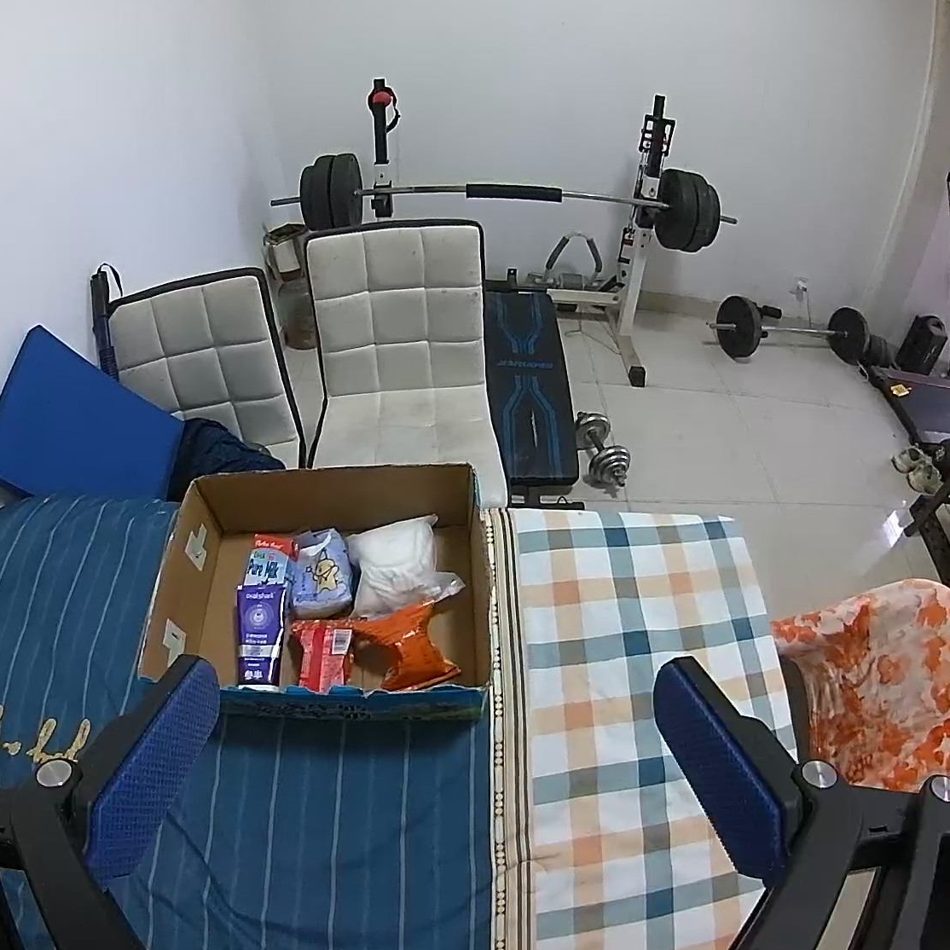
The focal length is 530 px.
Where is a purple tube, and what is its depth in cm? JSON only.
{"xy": [260, 634], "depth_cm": 52.8}
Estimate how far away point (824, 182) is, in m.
1.521
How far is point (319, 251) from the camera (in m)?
1.010
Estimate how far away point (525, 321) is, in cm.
182.6
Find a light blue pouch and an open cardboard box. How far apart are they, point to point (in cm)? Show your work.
Light blue pouch: pixel (321, 579), depth: about 56.9 cm
Open cardboard box: pixel (179, 587), depth: about 53.1 cm
Offset in the image plane: about 15.9 cm
Depth offset = 56.9 - 53.1 = 3.8 cm
Distance = sqrt(offset in the image plane^2 + depth offset^2) = sqrt(15.9^2 + 3.8^2) = 16.3 cm
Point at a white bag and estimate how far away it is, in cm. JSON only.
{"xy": [396, 566], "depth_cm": 54.8}
